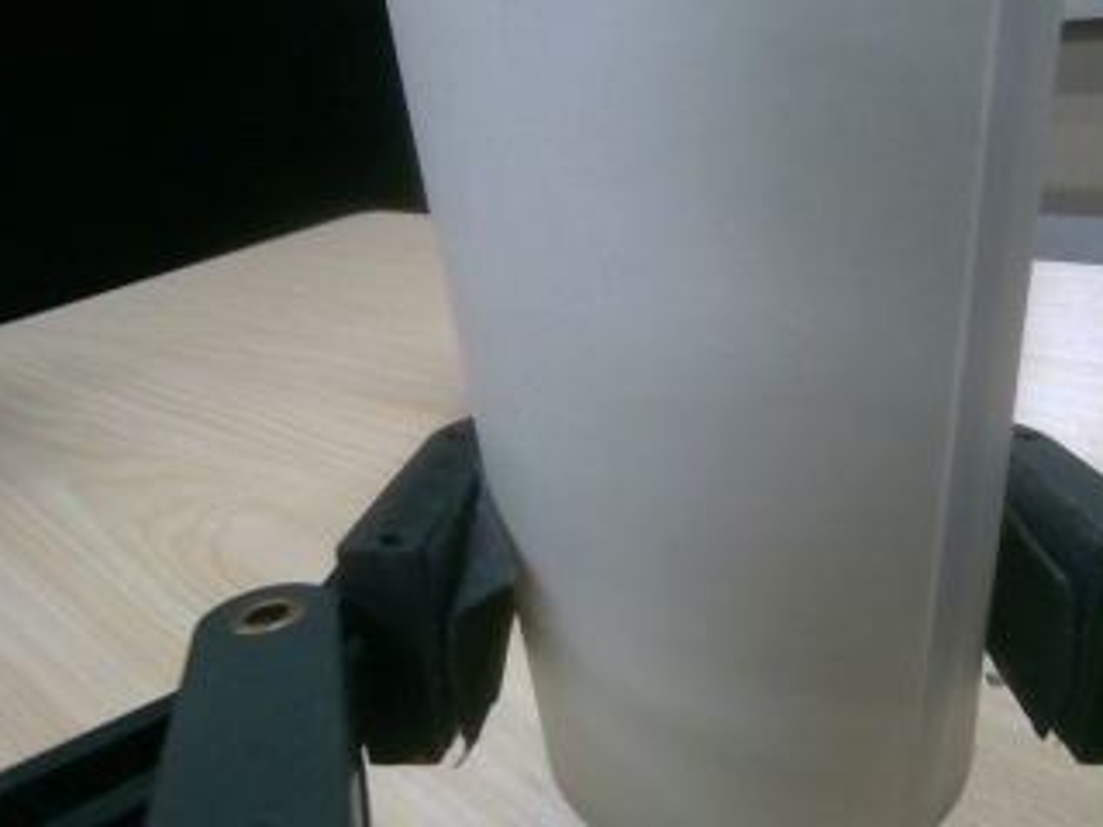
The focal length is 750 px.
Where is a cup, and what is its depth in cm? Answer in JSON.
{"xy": [735, 394], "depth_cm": 5.3}
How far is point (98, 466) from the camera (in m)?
0.298
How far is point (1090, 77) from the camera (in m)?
1.315
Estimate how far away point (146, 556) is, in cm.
23.9
